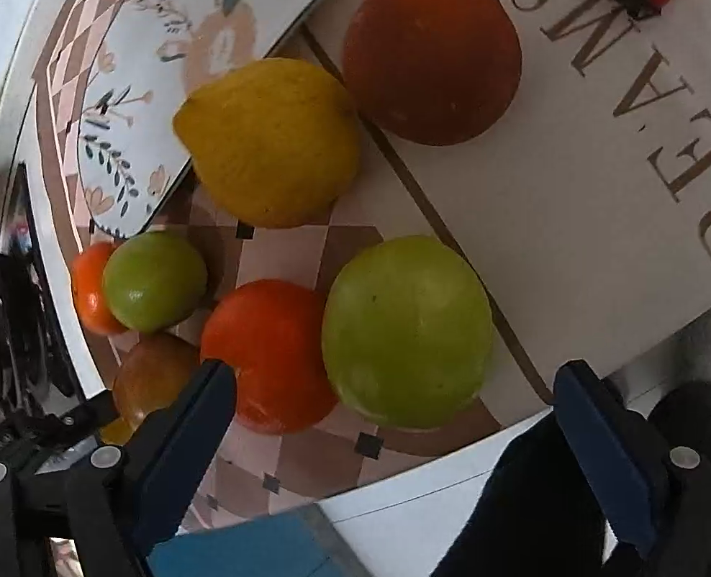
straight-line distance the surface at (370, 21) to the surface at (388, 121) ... 3.0 cm
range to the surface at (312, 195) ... 14.4 cm
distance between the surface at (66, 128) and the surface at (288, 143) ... 37.0 cm
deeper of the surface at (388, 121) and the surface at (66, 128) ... The surface at (66, 128)
